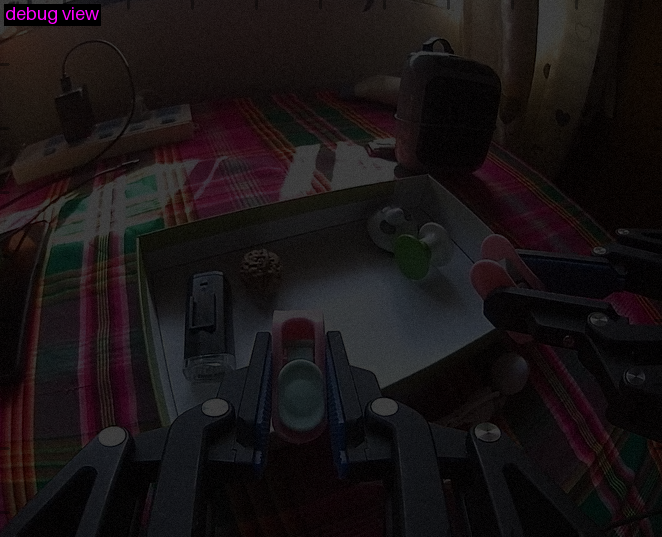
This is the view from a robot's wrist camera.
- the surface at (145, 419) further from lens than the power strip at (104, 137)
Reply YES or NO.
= NO
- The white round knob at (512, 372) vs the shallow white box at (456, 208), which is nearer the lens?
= white round knob
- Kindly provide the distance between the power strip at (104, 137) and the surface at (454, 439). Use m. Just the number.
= 0.431
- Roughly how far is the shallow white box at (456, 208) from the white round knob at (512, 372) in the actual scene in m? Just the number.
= 0.140
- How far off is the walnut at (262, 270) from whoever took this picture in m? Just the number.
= 0.201
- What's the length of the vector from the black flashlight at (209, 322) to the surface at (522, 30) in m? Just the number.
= 0.570
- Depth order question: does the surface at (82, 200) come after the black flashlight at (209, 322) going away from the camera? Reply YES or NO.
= YES
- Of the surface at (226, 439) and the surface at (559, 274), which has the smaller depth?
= surface at (226, 439)
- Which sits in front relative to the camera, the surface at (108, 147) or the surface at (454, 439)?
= surface at (454, 439)
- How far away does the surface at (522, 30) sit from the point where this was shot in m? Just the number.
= 0.360
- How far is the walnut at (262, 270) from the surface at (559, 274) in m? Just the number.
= 0.161
